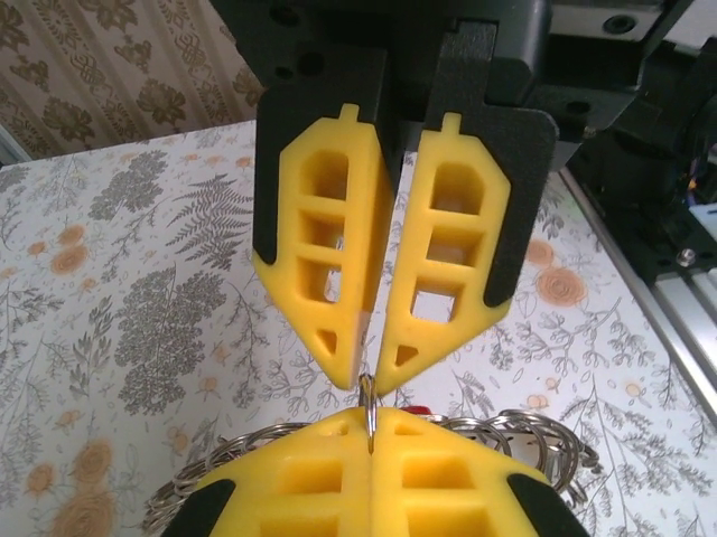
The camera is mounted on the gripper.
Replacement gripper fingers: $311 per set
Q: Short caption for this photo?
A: Two robot grippers holding a metal ring
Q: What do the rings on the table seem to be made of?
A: They seem to be made of shiny silvery metal.
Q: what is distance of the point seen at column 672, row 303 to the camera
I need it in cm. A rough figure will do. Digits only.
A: 34
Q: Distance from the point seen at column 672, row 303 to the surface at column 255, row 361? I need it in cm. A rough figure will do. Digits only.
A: 34
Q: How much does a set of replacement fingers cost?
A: $311
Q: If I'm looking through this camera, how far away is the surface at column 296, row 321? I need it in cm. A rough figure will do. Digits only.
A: 10
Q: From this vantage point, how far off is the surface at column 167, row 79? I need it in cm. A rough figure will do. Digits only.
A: 60
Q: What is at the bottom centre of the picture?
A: Yellow gripper fingers
